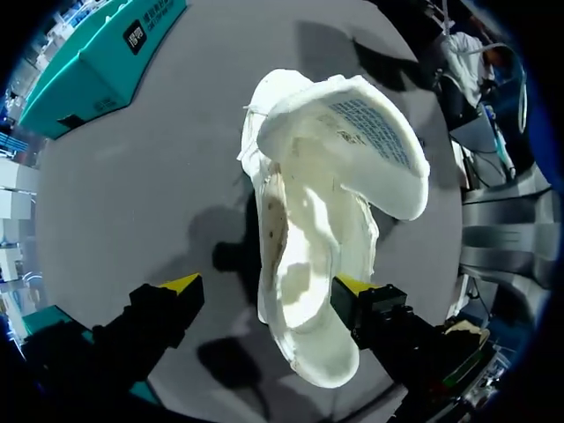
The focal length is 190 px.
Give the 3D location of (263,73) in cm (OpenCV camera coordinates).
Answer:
(-1.7, -19.3, 21.0)

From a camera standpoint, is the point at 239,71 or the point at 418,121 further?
the point at 418,121

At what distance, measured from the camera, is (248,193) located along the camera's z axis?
0.653 ft

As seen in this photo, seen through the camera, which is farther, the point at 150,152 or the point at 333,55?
the point at 333,55

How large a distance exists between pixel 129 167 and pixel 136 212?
0.06m

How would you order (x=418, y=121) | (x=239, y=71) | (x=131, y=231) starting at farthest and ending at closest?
(x=418, y=121) → (x=239, y=71) → (x=131, y=231)

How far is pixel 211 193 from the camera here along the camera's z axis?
195mm

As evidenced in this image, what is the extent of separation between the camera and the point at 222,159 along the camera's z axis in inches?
7.81

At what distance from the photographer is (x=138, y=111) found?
189 millimetres

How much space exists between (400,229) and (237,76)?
1.015 ft

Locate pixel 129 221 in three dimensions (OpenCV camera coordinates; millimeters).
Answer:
(-184, 13, 182)

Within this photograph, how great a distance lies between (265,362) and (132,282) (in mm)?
206

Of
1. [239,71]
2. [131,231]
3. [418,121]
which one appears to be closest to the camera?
[131,231]

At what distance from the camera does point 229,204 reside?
0.20 meters

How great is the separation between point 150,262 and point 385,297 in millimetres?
234

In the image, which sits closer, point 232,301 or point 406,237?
point 232,301

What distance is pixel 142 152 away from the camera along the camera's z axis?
7.42 inches

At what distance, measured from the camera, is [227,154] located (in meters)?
0.20

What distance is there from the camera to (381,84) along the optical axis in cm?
22.9

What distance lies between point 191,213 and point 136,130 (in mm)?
154

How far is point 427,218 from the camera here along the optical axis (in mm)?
221

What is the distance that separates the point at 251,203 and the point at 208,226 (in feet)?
0.18

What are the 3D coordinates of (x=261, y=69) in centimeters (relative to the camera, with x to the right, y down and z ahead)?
(-2.1, -20.3, 21.0)
